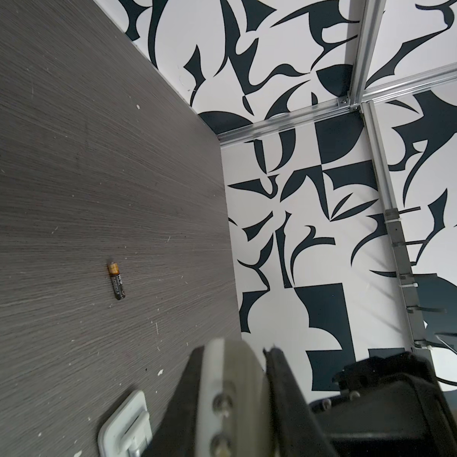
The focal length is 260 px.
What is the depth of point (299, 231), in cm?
76.5
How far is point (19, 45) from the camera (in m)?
0.25
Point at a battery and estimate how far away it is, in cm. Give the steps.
Pixel: (112, 267)
Edges: (111, 261), (120, 299)
Apparent span = √((120 − 111)² + (299 − 261)²) = 39 px
Physical span ≈ 4.5 cm
Depth = focal length × physical span / apparent span = 260 × 4.5 / 39 = 30.0 cm
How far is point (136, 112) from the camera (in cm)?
41.7
